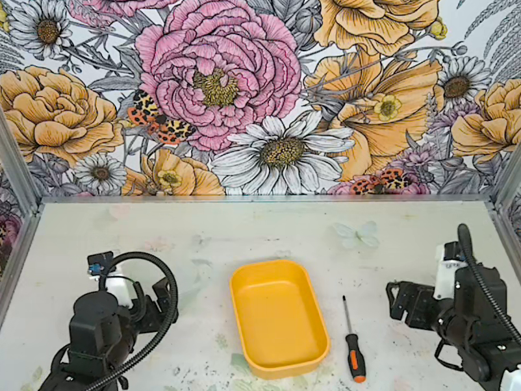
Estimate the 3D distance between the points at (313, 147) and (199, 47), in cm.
35.1
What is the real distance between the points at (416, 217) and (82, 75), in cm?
83.9
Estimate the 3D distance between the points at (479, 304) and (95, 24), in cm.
83.0
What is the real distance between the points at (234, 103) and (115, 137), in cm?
29.1
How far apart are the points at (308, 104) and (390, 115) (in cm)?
19.1
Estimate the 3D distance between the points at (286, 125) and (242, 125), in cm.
9.8
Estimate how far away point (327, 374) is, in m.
0.936
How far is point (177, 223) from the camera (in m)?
1.218
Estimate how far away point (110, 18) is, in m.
0.932
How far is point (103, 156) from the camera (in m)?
1.179
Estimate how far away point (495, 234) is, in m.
1.192
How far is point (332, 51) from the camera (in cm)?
97.8
